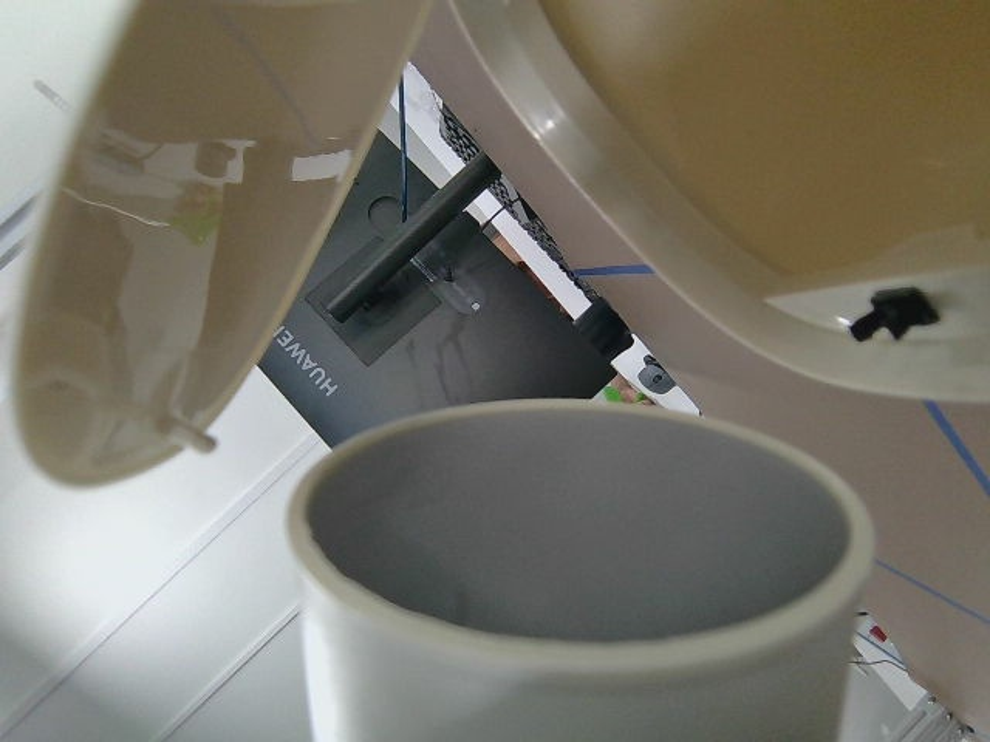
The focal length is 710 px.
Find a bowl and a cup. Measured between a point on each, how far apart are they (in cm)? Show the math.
Bowl: at (729, 139), depth ≈ 16.7 cm
Cup: at (573, 619), depth ≈ 14.8 cm
Gap across the image ≈ 11.2 cm
Depth gap = 16.7 - 14.8 = 1.9 cm
Distance = √(gap across the image² + depth gap²) = √(11.2² + 1.9²) = 11.4 cm
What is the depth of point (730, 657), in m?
0.08
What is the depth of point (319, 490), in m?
0.12
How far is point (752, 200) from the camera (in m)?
0.17
